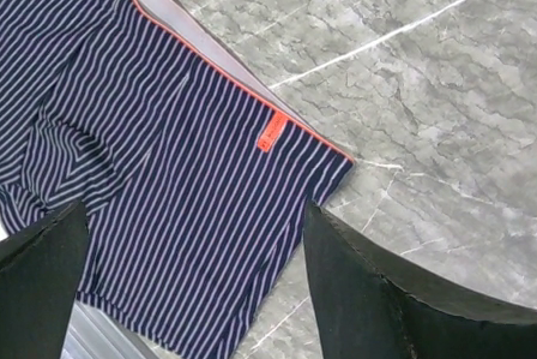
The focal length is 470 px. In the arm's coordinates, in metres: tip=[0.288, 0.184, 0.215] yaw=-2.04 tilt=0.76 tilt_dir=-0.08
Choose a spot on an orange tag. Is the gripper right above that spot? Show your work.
Orange tag: pixel (278, 121)
Spot straight below the gripper: (303, 133)
Gap right in the image ~ -0.017 m
Gap up in the image ~ 0.008 m
Image right, in the arm's axes = (cos(yaw), sin(yaw)) = (cos(-2.04), sin(-2.04)) = (-0.452, -0.892)
Image up, in the arm's axes = (-sin(yaw), cos(yaw)) = (0.892, -0.452)
Move = gap right * image right + gap up * image up = -0.017 * (-0.452, -0.892) + 0.008 * (0.892, -0.452) = (0.015, 0.012) m
New position = tip + move = (0.288, 0.184) + (0.015, 0.012) = (0.303, 0.196) m
Length of the move = sqrt(0.015**2 + 0.012**2) = 0.019 m
Lined up (within 0.02 m)? 0.019 < 0.02, so yes
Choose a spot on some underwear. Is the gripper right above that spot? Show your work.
Underwear: pixel (71, 95)
Spot straight below the gripper: (303, 133)
Gap right in the image ~ -0.192 m
Gap up in the image ~ 0.024 m
Image right, in the arm's axes = (cos(yaw), sin(yaw)) = (cos(-2.04), sin(-2.04)) = (-0.452, -0.892)
Image up, in the arm's axes = (-sin(yaw), cos(yaw)) = (0.892, -0.452)
Move = gap right * image right + gap up * image up = -0.192 * (-0.452, -0.892) + 0.024 * (0.892, -0.452) = (0.108, 0.160) m
New position = tip + move = (0.288, 0.184) + (0.108, 0.160) = (0.396, 0.344) m
Length of the move = sqrt(0.108**2 + 0.160**2) = 0.193 m
Lined up (within 0.02 m)? 0.193 >= 0.02, so no
